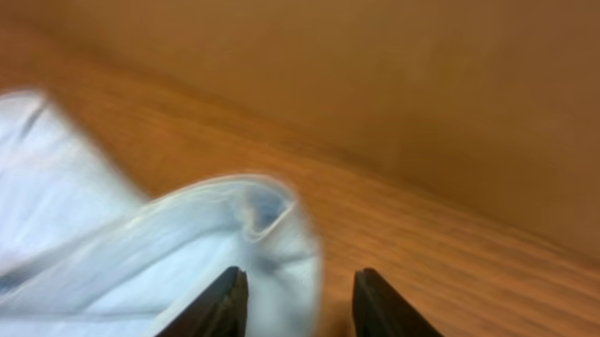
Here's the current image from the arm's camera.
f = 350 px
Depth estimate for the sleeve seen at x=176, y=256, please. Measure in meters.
Depth: 0.133 meters.
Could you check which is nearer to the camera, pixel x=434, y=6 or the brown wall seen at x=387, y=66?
I'd say pixel x=434, y=6.
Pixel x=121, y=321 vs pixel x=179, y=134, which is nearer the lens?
It's pixel x=121, y=321.
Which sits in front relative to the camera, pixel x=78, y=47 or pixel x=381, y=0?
The closer one is pixel x=381, y=0.
